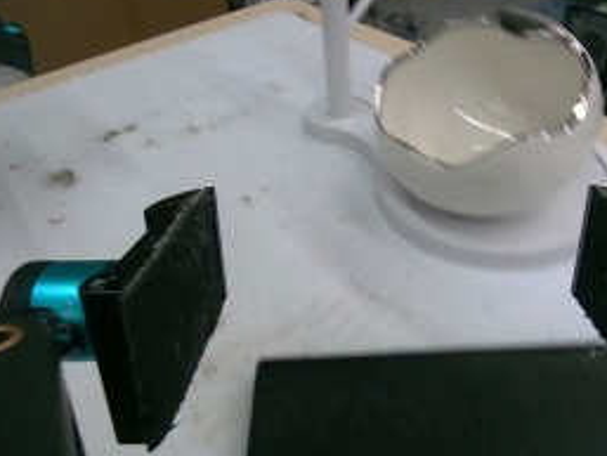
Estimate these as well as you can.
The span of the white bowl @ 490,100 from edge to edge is 125 millimetres.
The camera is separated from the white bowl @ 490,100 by 357 millimetres.
